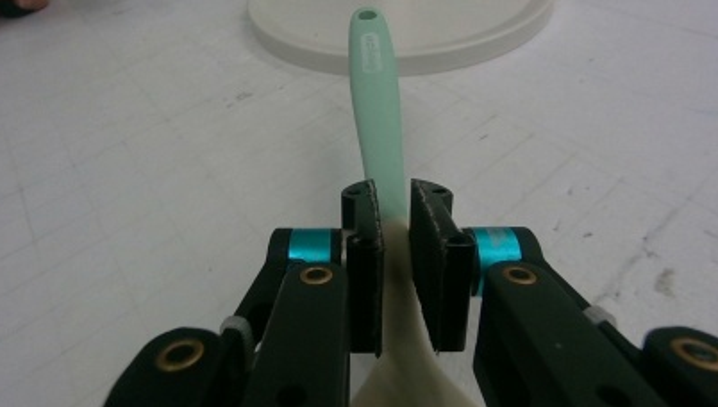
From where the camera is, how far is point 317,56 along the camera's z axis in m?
0.215

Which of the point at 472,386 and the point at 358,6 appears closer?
the point at 472,386

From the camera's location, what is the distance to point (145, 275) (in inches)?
5.57

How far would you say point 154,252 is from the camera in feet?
0.485

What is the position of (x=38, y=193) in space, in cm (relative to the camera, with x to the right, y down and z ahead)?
(-14.8, -0.5, 17.6)

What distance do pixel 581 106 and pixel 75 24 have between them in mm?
365

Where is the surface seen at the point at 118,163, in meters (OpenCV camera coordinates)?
(-0.116, -0.019, 0.184)

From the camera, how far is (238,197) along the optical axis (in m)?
0.163

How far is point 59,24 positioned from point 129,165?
220mm

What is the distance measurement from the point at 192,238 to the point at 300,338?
0.370 feet

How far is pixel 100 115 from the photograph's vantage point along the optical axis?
213mm

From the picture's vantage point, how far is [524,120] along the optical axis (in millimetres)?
180

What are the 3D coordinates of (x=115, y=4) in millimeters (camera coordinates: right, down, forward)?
(-207, -169, 322)

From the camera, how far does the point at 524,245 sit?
3.13 inches

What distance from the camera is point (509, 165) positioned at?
0.533 ft

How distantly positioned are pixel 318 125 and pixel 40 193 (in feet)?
0.435

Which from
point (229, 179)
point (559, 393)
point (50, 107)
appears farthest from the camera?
point (50, 107)

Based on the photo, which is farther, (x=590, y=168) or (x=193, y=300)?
(x=590, y=168)

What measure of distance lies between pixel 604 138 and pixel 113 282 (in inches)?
8.13

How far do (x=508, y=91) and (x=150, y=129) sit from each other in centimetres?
18.5

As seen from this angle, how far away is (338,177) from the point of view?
166 mm

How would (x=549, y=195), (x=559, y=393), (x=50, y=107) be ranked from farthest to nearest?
(x=50, y=107)
(x=549, y=195)
(x=559, y=393)

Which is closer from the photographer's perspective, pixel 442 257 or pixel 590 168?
pixel 442 257
